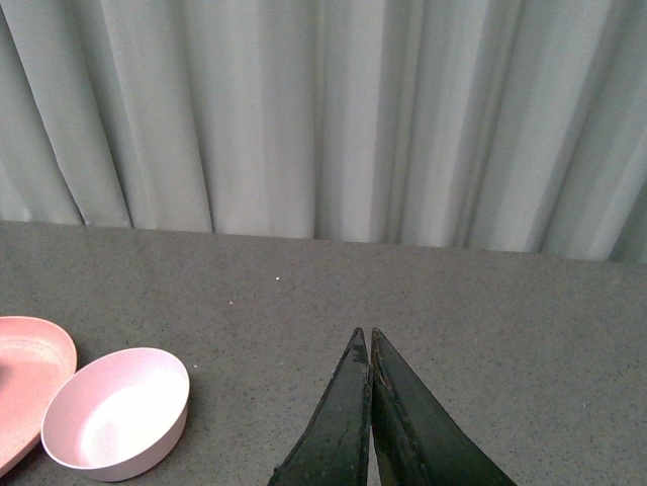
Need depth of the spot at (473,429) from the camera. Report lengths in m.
0.384 metres

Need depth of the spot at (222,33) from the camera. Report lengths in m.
0.517 metres

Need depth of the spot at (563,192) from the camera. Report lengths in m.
0.650 metres

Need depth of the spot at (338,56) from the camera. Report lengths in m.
0.541 metres

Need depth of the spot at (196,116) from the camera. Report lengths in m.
0.596 metres

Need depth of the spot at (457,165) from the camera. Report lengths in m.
0.600 metres

